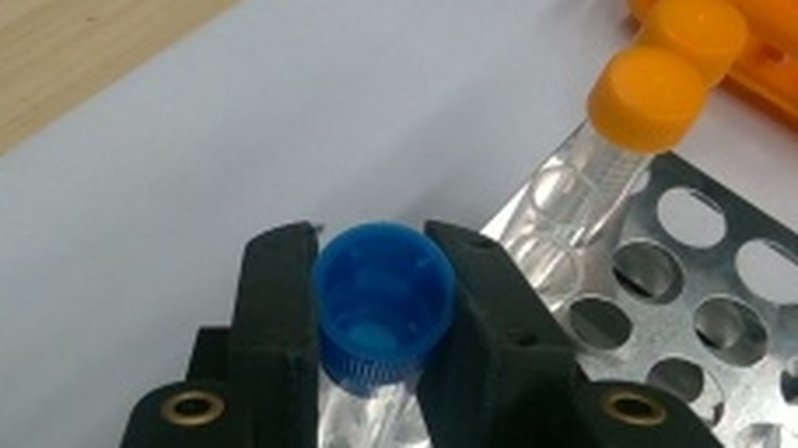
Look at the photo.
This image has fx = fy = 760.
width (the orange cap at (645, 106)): 2 cm
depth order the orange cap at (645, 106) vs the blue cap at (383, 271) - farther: the orange cap
